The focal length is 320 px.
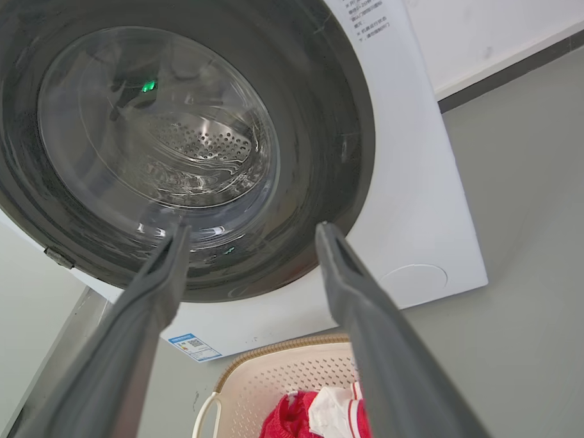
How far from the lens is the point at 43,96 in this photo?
323mm

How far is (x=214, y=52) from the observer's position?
295 mm

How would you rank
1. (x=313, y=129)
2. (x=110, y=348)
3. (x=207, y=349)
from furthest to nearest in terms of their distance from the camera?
(x=207, y=349), (x=313, y=129), (x=110, y=348)

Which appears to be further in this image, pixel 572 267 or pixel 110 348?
pixel 572 267

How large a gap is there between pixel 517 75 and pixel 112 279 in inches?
44.32

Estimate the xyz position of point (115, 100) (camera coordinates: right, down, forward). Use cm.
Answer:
(-22.0, -14.9, 36.6)

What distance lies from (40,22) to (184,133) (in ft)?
0.622

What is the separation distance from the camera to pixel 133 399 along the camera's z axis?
65 mm

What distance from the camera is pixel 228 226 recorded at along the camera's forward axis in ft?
1.517

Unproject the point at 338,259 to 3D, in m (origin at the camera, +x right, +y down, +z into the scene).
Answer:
(0.014, 0.012, 0.099)

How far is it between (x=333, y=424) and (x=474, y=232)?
343 mm

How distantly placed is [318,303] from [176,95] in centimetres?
41.3

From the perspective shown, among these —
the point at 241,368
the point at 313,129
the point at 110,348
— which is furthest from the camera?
the point at 241,368

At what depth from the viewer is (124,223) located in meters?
0.453

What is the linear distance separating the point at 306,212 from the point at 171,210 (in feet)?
0.716

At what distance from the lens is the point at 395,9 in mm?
294

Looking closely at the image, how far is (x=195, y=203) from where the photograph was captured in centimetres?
47.3

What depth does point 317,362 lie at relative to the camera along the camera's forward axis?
1.703 feet

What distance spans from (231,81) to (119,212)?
26.2 cm

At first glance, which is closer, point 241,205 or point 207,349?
point 241,205

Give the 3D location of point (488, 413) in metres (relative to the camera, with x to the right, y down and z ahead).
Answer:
(0.269, 0.269, 0.464)

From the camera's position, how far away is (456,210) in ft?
1.486

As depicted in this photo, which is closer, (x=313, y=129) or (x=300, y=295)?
(x=313, y=129)
